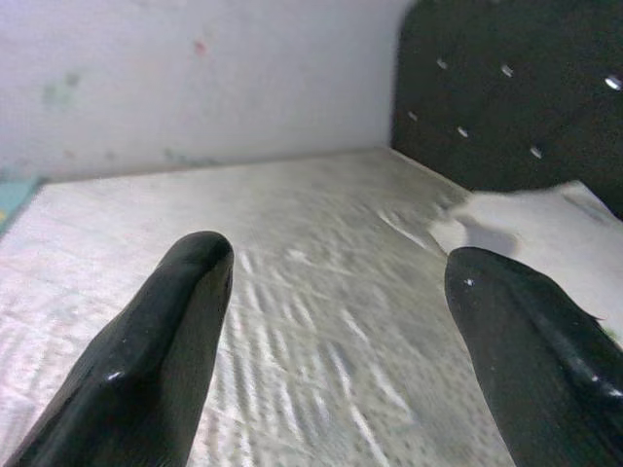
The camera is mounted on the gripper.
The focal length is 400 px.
Question: Given 40mm, is the spot at pixel (168, 295) nearer the camera than that? Format: JSON
Answer: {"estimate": false}

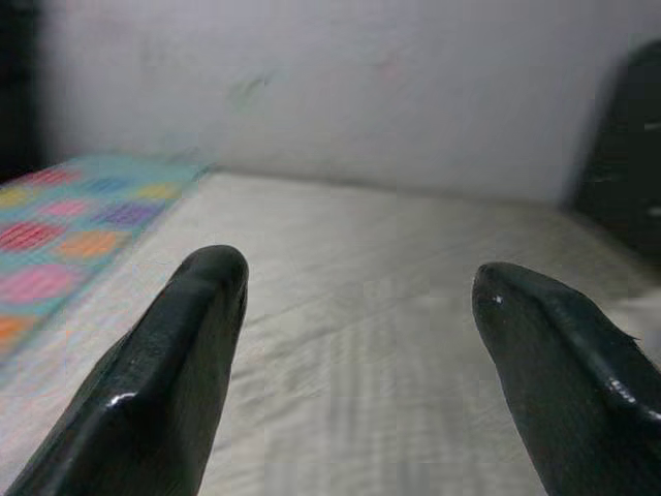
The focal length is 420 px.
Question: Given 300mm, is the spot at pixel (419, 382) nearer the camera than that? Format: JSON
Answer: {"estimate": false}

